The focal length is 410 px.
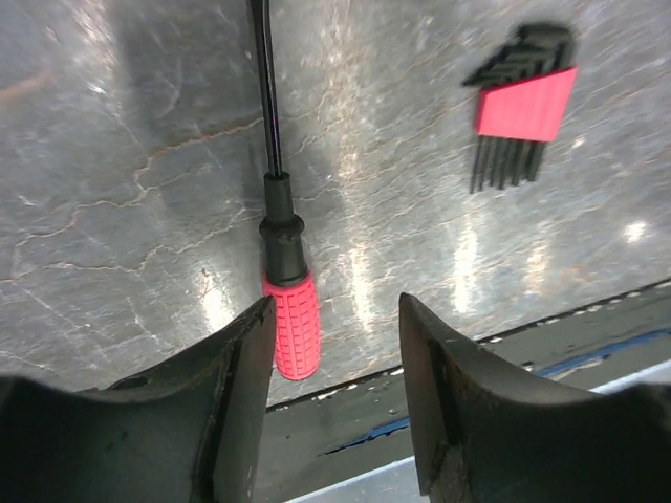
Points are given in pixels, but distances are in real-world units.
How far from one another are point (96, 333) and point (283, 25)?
0.136 metres

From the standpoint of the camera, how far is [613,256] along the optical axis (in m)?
0.242

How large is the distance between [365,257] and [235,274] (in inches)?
2.22

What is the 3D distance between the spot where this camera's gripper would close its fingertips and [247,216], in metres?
0.047

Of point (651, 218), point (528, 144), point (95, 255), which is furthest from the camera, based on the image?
point (651, 218)

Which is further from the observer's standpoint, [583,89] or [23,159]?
[583,89]

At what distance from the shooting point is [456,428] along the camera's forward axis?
7.4cm

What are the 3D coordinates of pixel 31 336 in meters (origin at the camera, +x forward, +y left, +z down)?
(0.157, 0.119, 0.032)

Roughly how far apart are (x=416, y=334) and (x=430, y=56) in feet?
0.302

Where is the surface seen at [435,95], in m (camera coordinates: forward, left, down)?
(0.146, -0.033, -0.056)

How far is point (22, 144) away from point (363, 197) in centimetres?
11.1

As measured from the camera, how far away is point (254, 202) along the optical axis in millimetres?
150

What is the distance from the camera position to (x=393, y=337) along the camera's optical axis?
8.90 inches

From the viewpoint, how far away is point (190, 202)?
0.468 ft

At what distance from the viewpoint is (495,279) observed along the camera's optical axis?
0.221m

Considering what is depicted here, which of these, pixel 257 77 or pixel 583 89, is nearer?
pixel 257 77

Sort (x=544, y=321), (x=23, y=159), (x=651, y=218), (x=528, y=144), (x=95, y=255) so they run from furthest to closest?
(x=544, y=321) > (x=651, y=218) > (x=528, y=144) > (x=95, y=255) > (x=23, y=159)

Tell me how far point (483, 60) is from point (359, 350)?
150 millimetres

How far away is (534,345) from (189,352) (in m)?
0.248

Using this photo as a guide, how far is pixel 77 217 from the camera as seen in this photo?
134 mm

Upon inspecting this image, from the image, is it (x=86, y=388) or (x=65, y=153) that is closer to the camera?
(x=65, y=153)

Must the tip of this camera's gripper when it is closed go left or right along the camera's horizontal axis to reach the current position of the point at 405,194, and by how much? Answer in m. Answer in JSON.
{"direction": "right", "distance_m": 0.028}

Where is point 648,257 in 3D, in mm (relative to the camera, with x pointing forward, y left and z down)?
(255, -192, 3)

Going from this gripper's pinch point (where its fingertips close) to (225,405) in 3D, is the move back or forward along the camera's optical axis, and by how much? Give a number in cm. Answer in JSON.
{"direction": "back", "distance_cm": 6.7}

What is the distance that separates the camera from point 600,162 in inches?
7.54

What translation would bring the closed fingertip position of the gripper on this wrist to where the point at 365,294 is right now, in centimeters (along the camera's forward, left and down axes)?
(4.9, -1.3, 0.1)

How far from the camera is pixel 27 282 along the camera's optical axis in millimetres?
143
